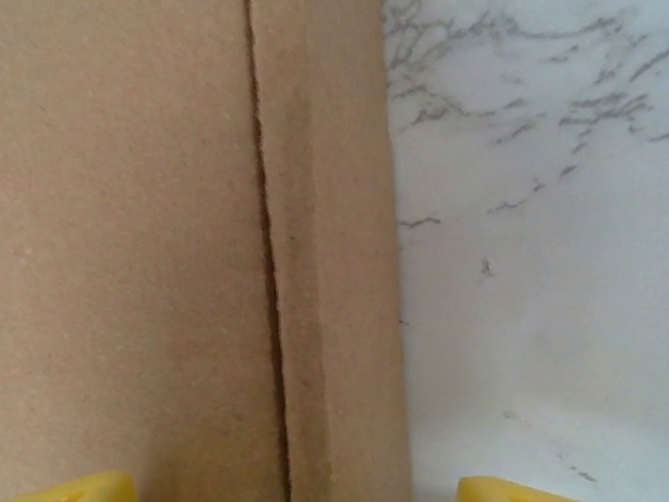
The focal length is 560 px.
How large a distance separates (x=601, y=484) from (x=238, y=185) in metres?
0.093

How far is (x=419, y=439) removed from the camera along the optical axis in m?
0.125

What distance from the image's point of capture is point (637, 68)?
110mm

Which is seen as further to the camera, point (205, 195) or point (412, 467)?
point (412, 467)

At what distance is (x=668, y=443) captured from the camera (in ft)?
0.354

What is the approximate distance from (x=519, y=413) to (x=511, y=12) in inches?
3.24

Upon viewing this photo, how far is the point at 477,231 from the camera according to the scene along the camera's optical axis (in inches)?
4.73

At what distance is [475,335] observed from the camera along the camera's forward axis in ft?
0.395

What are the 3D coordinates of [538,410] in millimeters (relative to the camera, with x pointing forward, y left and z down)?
(116, -42, 33)

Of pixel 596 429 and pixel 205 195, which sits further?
pixel 596 429

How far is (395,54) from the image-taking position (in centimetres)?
12.6

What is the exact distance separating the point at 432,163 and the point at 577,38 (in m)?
0.035

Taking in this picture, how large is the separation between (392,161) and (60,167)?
2.66 inches

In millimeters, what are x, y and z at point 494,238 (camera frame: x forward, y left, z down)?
(119, -33, -3)

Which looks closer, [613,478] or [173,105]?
[173,105]

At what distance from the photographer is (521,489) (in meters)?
0.082

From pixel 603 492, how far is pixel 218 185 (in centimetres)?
9.6

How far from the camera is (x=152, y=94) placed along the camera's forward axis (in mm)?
86

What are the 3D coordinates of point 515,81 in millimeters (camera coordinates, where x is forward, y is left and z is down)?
(117, -36, -34)

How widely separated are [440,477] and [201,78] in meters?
0.096

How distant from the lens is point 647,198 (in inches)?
4.30
